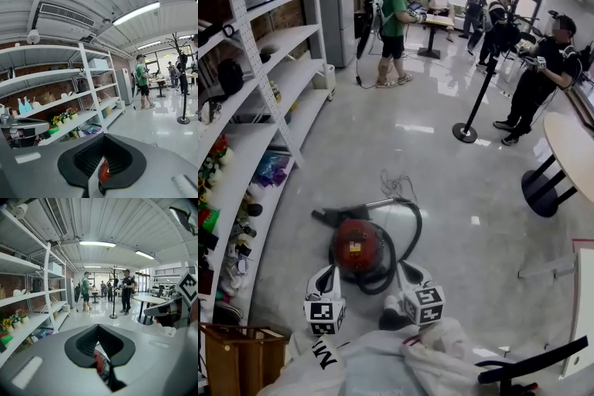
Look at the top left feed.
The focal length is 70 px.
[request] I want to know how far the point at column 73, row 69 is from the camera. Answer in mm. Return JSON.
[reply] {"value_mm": 1107}
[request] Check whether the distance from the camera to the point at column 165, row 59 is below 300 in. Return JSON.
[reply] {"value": true}
